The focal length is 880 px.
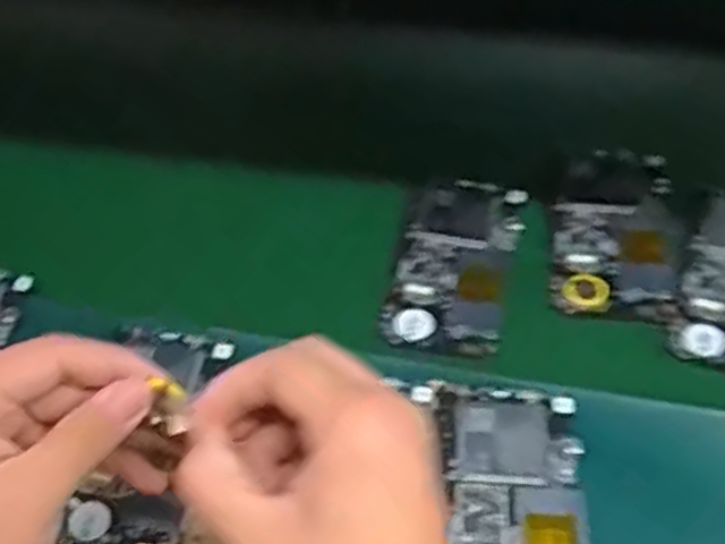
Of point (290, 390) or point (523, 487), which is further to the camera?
point (523, 487)

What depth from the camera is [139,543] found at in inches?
15.90

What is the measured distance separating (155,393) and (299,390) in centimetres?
6.8

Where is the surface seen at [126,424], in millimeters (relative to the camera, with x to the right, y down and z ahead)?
(-94, 60, 338)

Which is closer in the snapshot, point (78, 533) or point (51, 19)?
point (78, 533)

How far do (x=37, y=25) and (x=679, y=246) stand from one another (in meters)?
0.55

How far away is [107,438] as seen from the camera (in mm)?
334

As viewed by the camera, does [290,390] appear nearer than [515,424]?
Yes

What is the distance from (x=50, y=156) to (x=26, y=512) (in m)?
0.32

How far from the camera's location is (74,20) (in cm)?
77.7

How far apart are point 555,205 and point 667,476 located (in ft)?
0.58

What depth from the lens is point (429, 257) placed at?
1.708 ft

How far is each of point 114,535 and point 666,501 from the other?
27.5 cm

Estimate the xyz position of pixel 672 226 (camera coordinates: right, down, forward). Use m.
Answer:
(0.175, -0.023, 0.541)

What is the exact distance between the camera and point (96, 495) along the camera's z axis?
41.3 cm

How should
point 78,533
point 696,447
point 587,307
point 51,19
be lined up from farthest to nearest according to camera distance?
point 51,19 > point 587,307 > point 696,447 > point 78,533

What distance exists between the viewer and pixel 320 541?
0.28m

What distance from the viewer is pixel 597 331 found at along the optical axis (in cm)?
49.9

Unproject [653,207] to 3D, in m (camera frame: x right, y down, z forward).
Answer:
(0.166, -0.034, 0.549)

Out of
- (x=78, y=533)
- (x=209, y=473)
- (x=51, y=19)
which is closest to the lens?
(x=209, y=473)

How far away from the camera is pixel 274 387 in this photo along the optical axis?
31.6 cm

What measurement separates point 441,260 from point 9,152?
28.2cm

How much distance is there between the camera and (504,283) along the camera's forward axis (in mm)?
513
